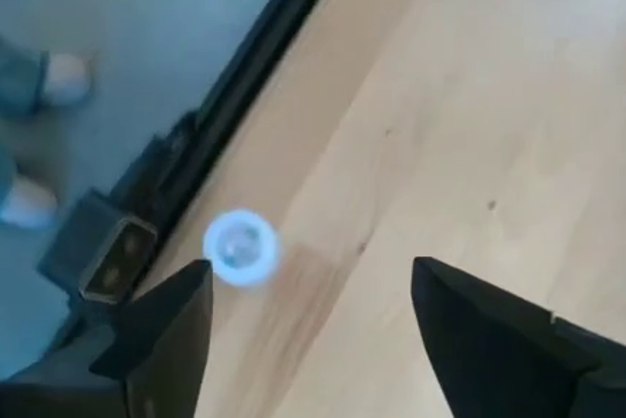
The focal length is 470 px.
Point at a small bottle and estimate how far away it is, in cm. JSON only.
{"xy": [239, 238], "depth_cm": 20.3}
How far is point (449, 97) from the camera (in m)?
0.271
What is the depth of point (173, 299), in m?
0.082
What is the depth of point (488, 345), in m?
0.075
